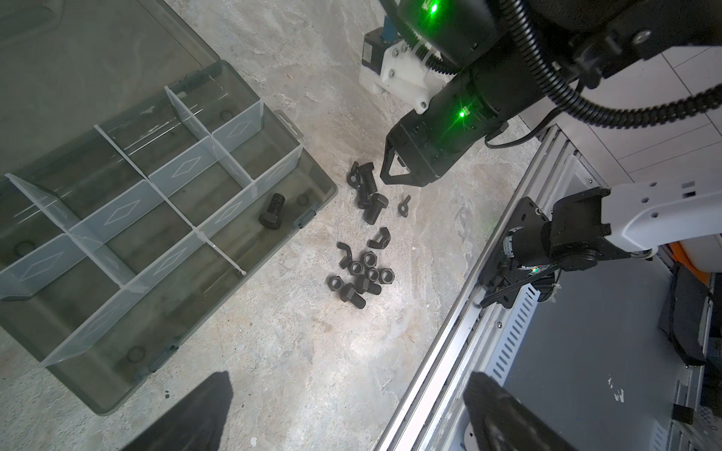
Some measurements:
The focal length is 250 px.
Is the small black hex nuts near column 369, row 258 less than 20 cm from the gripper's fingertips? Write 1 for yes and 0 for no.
0

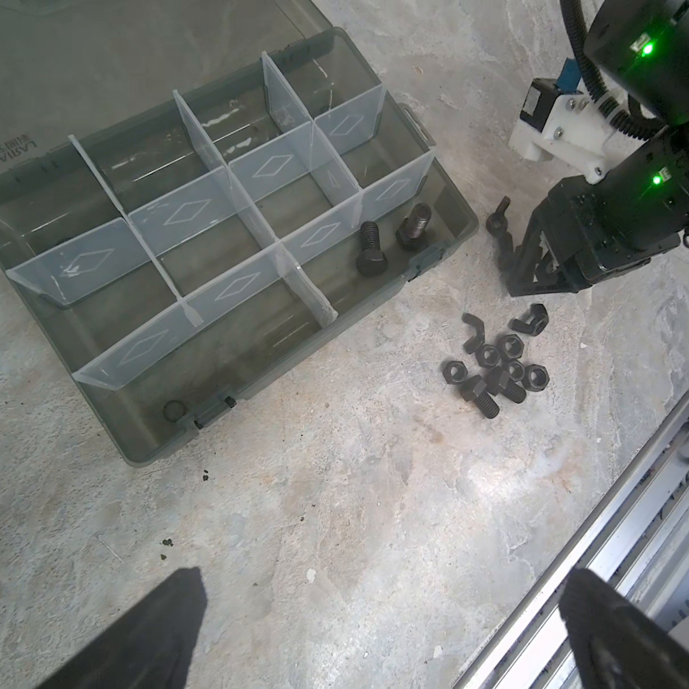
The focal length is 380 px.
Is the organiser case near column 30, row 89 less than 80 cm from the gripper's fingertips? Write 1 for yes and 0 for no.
1

